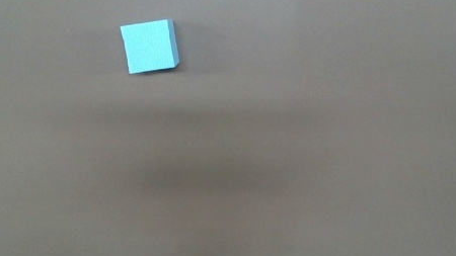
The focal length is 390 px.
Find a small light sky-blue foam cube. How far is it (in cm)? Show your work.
Position in the image: (150, 41)
Edge pixels: (125, 50), (176, 42)
Apparent size = √((176 − 125)² + (50 − 42)²) = 52 px
True size ≈ 6.5 cm
Depth = focal length × true size ÷ apparent size = 390 × 6.5 ÷ 52 = 48.8 cm
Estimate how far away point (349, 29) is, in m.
0.540
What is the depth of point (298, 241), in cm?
63.3
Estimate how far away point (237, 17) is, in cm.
53.7
